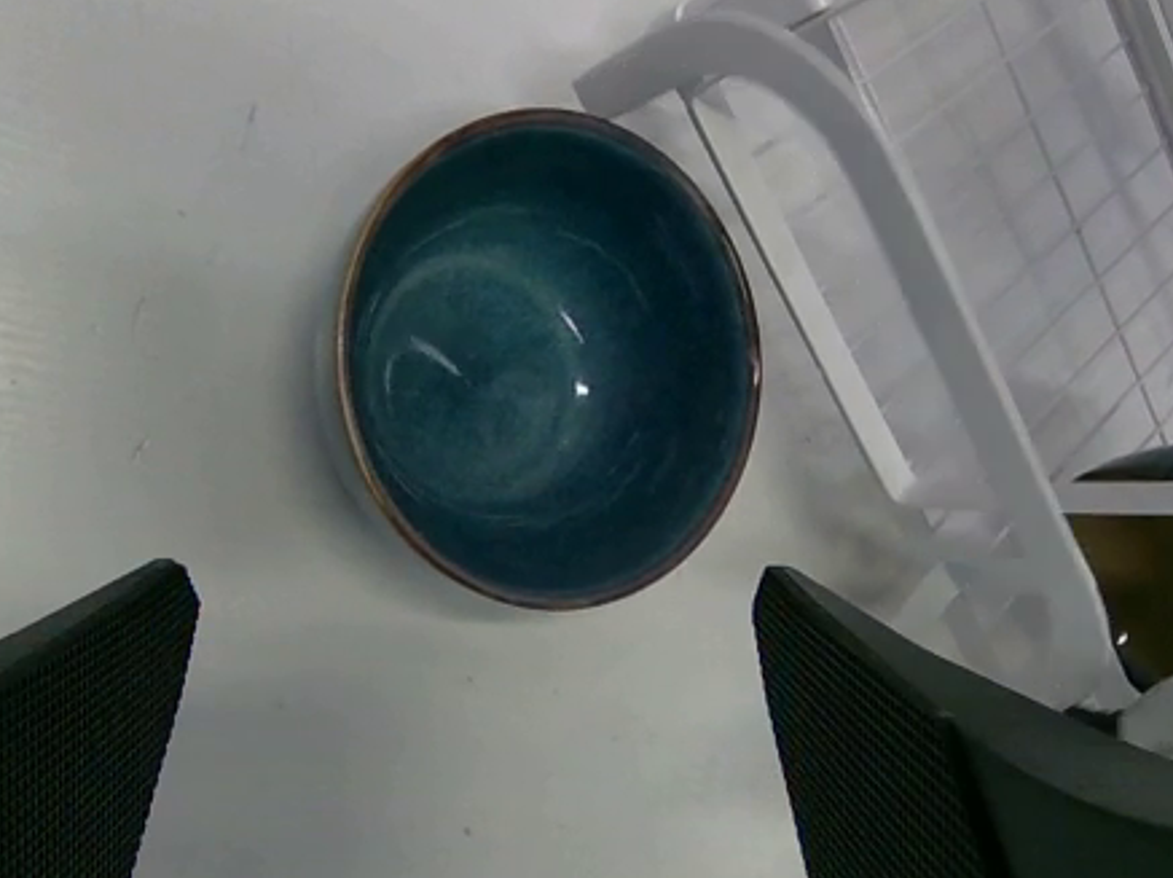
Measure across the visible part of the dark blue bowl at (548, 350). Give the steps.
Real span ≈ 14.0 cm
Opposite edges: (548, 111), (548, 608)
Span in the image = 608 - 111 = 497 px
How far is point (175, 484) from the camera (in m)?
0.31
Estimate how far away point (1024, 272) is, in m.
0.51
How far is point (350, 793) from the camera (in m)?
0.33
